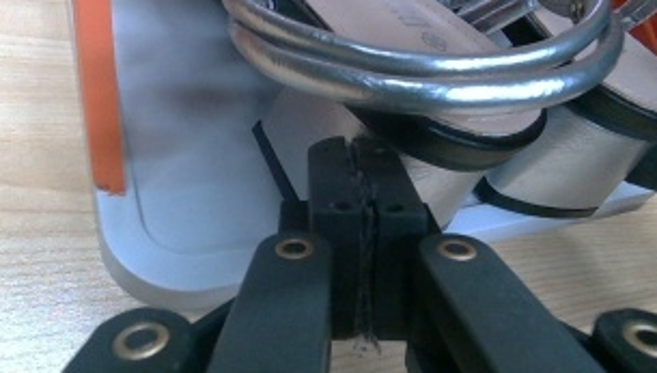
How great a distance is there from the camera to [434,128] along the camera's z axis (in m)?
0.081

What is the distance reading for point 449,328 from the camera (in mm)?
64

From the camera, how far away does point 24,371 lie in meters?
0.097

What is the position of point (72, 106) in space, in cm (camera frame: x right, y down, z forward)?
(-7.7, -2.4, 13.7)

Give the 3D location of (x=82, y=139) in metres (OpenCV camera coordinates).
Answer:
(-0.071, -0.014, 0.133)

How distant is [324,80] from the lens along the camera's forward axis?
6.7cm

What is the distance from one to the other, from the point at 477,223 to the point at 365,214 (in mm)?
84

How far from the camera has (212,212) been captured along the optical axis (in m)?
0.123

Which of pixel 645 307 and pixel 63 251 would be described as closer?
pixel 63 251

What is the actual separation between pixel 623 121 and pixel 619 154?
0.015 metres

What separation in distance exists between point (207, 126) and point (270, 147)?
2.0 cm

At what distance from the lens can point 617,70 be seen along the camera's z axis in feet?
0.442

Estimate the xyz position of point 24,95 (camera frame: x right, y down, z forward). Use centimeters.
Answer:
(-8.9, -2.6, 13.3)

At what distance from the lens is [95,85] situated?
10.4cm

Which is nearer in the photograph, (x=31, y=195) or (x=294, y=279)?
(x=294, y=279)

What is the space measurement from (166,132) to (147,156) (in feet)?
0.035

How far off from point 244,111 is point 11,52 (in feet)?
0.238

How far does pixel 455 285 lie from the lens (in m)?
0.067

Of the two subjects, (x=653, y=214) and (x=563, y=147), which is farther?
(x=653, y=214)

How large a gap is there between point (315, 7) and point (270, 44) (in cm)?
2.2

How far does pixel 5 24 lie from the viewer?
144 mm

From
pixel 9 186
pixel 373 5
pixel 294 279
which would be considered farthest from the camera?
pixel 9 186

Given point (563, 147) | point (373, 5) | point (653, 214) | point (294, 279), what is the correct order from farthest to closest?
point (653, 214), point (563, 147), point (373, 5), point (294, 279)
